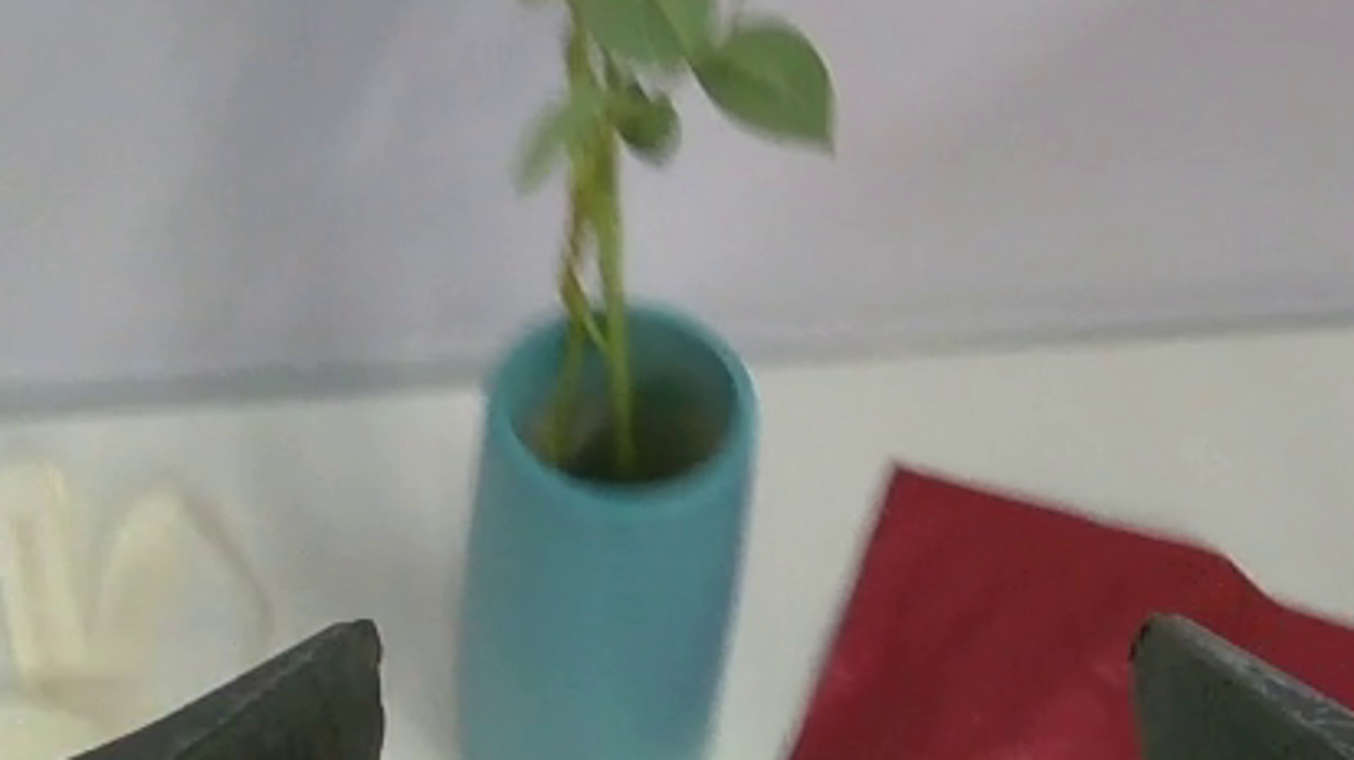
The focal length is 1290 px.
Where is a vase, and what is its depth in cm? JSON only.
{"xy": [598, 571], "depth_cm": 34.0}
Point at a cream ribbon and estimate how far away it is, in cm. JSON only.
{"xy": [73, 571], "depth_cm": 50.7}
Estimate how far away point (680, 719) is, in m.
0.434
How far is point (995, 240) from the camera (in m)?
0.616
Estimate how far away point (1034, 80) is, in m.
0.535
